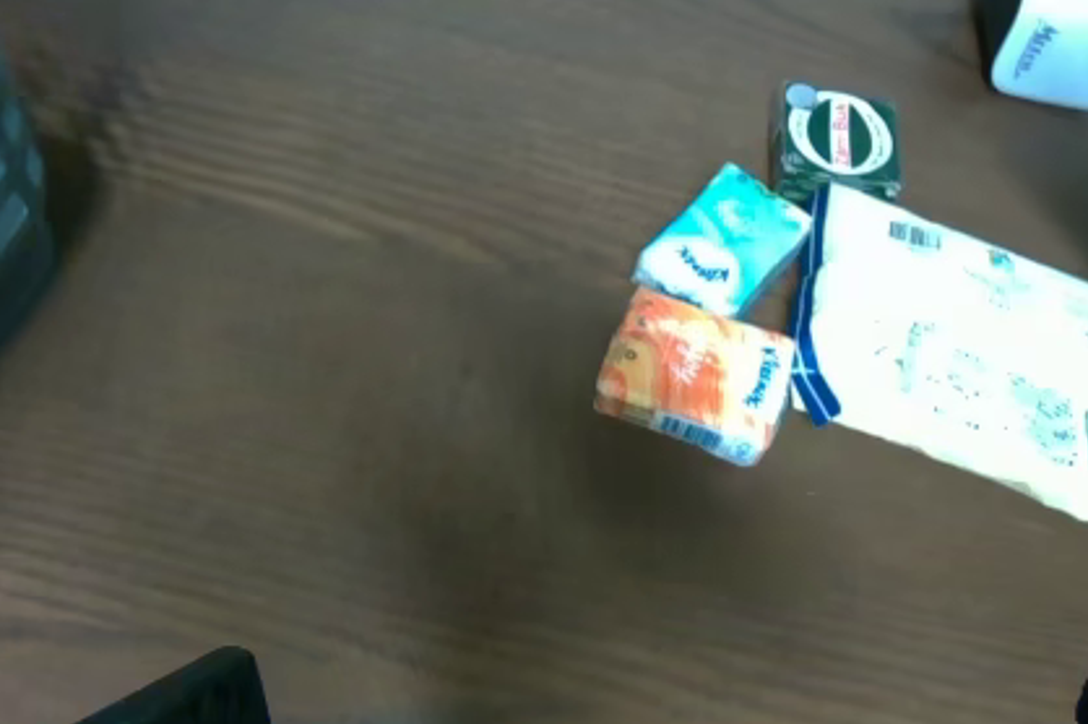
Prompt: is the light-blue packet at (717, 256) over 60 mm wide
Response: Nope.

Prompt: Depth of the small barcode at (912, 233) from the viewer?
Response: 384 mm.

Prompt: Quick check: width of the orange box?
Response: 73 mm.

